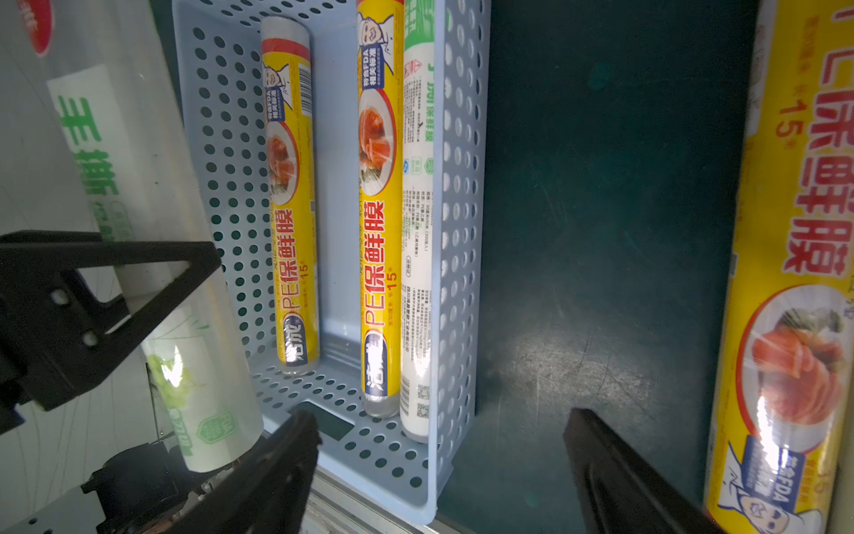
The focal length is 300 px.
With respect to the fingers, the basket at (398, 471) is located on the left.
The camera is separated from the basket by 20.5cm.
